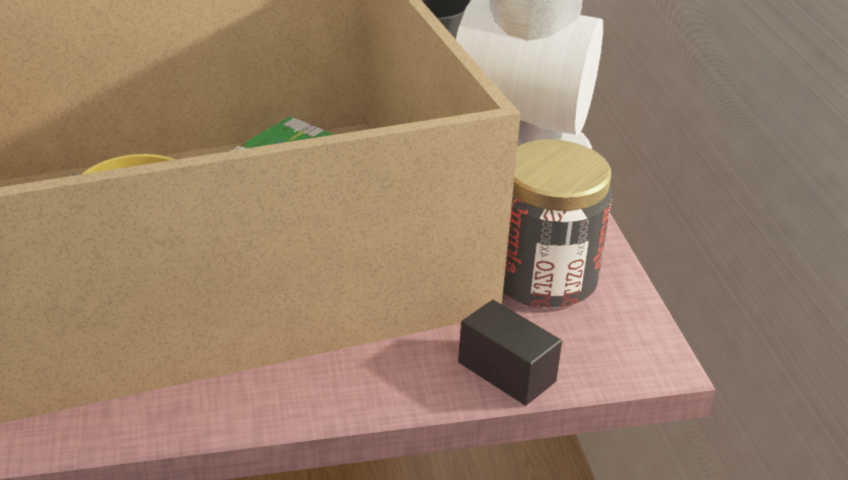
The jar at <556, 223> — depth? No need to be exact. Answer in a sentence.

The jar at <556, 223> lies at roughly 77 cm from the camera.

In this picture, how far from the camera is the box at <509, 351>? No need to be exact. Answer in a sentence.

In camera coordinates, the box at <509, 351> has a depth of 73 cm.

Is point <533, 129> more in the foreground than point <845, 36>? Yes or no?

yes

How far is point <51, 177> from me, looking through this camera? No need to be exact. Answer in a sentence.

In this image, the depth of point <51, 177> is roughly 94 cm.

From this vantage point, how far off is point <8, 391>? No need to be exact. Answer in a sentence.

Seen from the camera, point <8, 391> lies at a depth of 70 cm.

